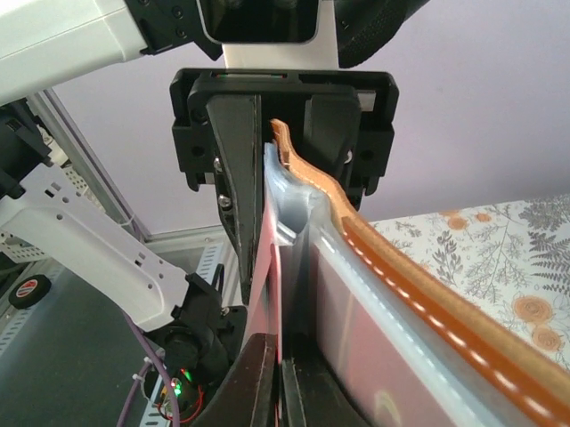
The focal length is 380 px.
### Point (x=297, y=281) is how far from the camera? [centimetres] Number only.
8.9

### Measure the straight-line distance from point (x=136, y=70) to point (x=31, y=370). [centimetres] Number only.
51.1

### Is point (x=363, y=82) more in the foreground than point (x=298, y=327)? (yes/no)
No

### Looking at this photo, what's the depth of point (x=31, y=370)? [centimetres] Number only.
60.4

### Distance, point (x=327, y=94) to point (x=176, y=41)? [centimetres] Number only.
11.5

### point (x=136, y=70) or point (x=327, y=94) nearer to camera
point (x=327, y=94)

### How far is point (x=298, y=327) from point (x=363, y=82)? [centimetres] Number only.
11.9

